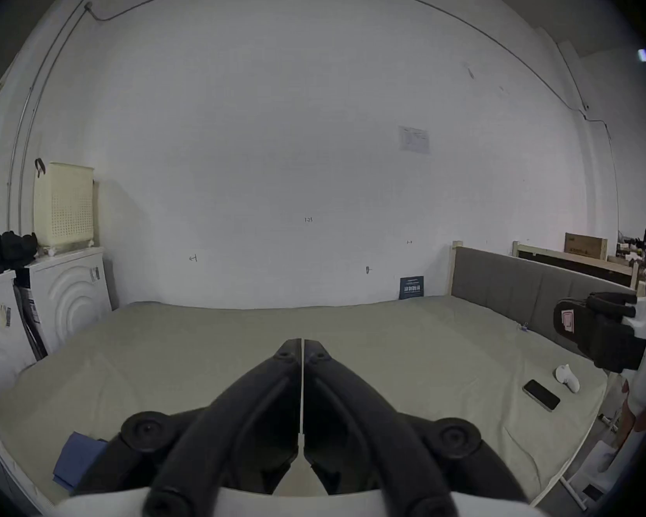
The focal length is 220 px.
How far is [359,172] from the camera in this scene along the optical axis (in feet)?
3.797

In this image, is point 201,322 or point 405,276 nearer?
point 201,322

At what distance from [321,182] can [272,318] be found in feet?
2.426

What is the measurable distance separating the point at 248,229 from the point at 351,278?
624 millimetres

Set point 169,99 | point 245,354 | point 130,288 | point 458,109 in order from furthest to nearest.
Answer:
point 458,109, point 130,288, point 169,99, point 245,354

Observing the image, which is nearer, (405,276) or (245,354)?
(245,354)

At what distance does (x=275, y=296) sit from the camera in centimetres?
118.4

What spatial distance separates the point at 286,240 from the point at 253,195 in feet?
0.965

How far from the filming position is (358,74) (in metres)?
1.047

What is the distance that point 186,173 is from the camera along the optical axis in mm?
989

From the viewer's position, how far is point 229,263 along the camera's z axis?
1.113 m

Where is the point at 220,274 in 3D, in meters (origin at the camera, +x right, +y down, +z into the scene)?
(-0.552, 0.093, 1.114)

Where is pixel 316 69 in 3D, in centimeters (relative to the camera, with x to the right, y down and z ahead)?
(-1.2, -112.7, 100.0)

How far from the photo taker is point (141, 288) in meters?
1.036

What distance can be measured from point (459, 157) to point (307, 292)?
1.373 meters

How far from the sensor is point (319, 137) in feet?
3.564

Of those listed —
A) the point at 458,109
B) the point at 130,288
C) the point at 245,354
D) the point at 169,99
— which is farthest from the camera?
the point at 458,109

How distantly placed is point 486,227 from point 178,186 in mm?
2082

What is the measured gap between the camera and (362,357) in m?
0.709

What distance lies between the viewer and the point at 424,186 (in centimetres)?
124.0

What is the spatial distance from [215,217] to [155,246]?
0.422m

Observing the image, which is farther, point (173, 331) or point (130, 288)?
point (130, 288)

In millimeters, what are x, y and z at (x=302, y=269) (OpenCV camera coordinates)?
(-109, 61, 1188)
